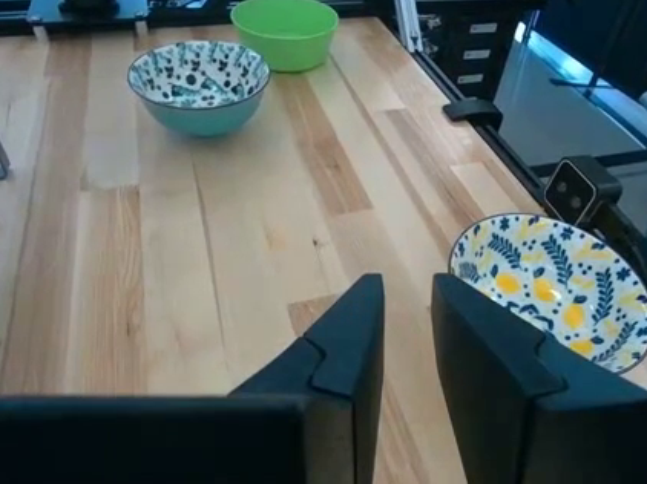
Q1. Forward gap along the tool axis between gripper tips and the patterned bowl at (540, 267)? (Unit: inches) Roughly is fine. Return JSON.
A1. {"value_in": 8}

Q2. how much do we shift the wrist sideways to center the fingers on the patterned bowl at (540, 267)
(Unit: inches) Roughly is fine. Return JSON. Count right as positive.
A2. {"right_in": 4}

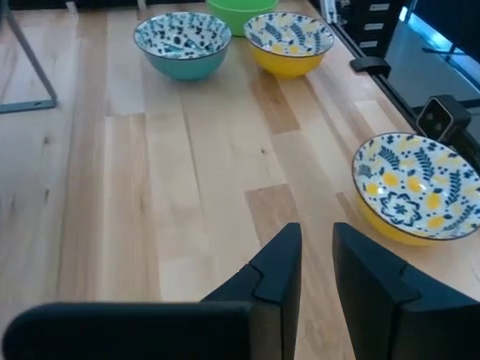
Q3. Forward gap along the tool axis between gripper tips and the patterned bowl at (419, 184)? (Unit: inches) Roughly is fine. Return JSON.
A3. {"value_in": 9}

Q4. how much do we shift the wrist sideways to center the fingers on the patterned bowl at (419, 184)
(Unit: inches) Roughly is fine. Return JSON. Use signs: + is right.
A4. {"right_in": 5}

